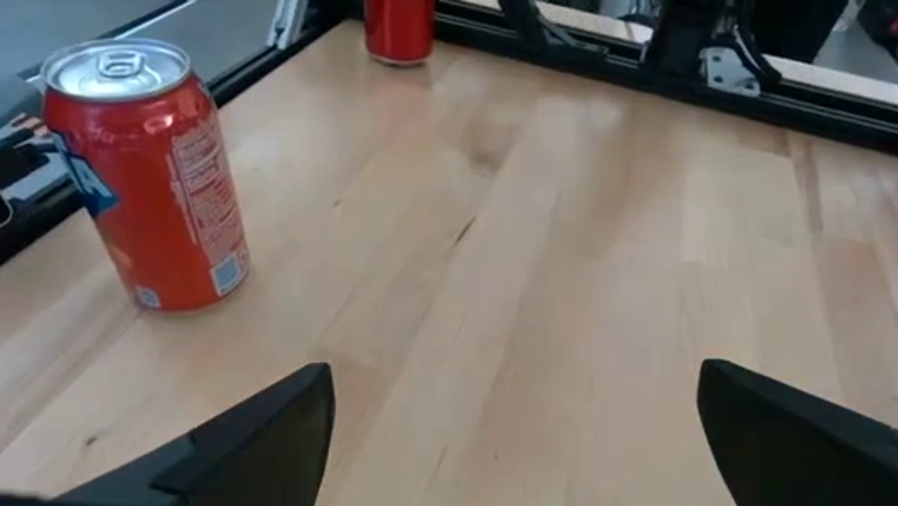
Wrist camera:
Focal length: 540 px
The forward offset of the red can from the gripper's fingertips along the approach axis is 5.0 inches.
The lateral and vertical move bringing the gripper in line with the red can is 5.5 inches left and 1.0 inches up.
